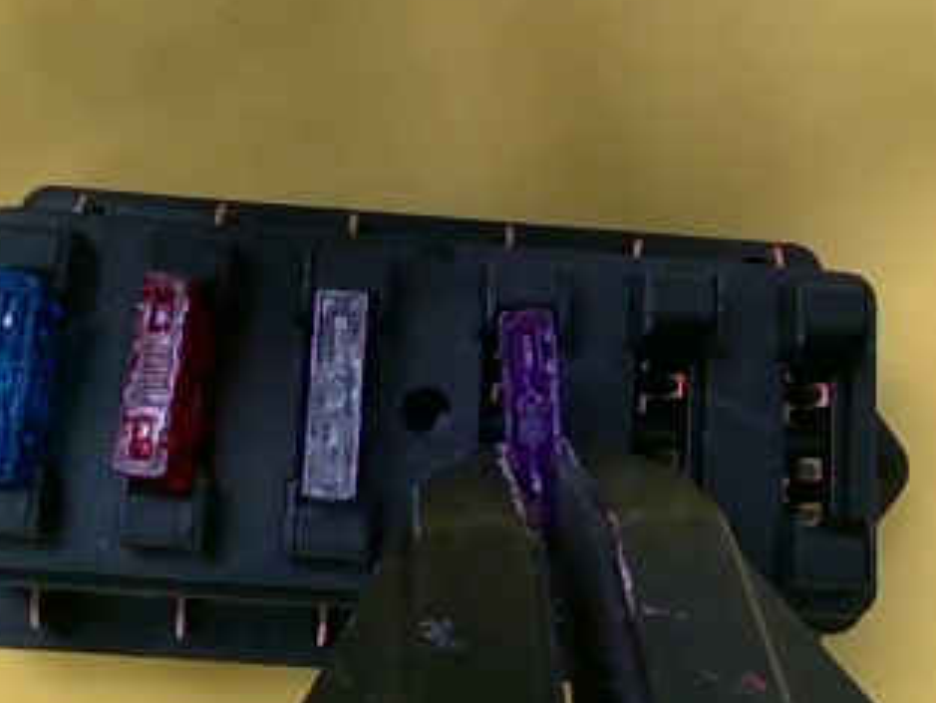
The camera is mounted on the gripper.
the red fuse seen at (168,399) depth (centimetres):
11.0
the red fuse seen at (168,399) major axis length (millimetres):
20
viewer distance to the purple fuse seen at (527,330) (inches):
4.5
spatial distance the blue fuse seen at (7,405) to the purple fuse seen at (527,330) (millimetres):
50
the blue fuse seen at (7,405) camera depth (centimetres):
11.1
